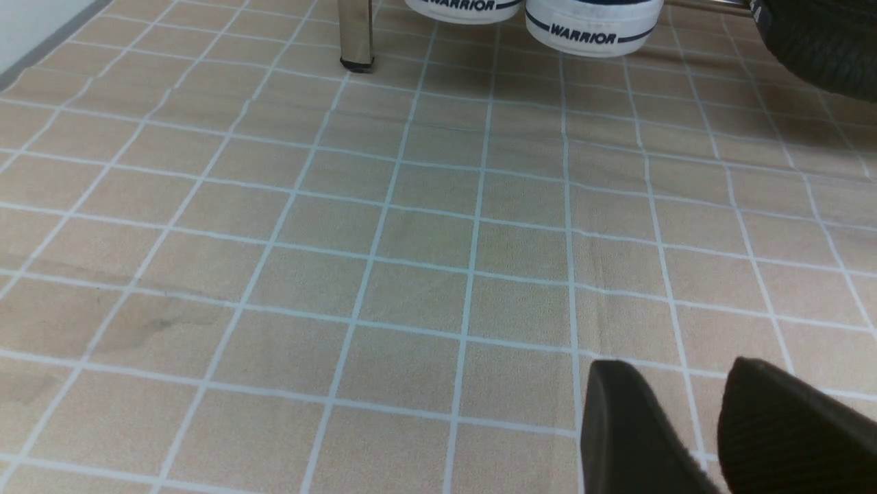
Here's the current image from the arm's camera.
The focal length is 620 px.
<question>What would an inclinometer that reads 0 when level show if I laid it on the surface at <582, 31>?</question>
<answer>77°.</answer>
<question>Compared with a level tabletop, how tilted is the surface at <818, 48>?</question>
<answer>83°.</answer>
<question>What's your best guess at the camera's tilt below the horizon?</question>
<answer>44°.</answer>
